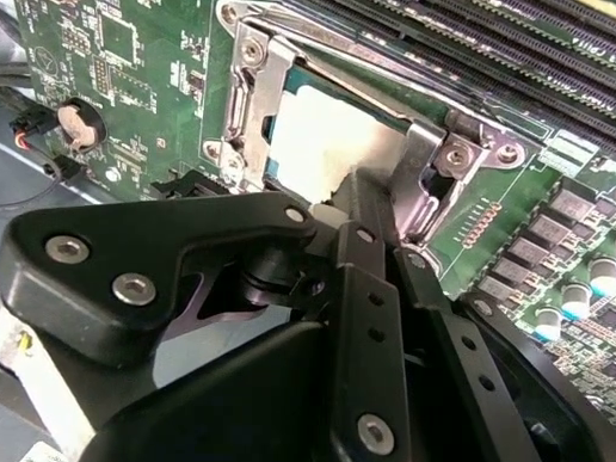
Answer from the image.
the green motherboard located at (148, 32) camera range = 16.8 cm
the cpu located at (310, 145) camera range = 15.6 cm
the point at (88, 71) camera range = 19.5 cm
the point at (240, 34) camera range = 14.5 cm
the point at (223, 166) camera range = 18.4 cm
the point at (469, 136) camera range = 13.5 cm
distance camera to the point at (405, 420) = 7.0 cm
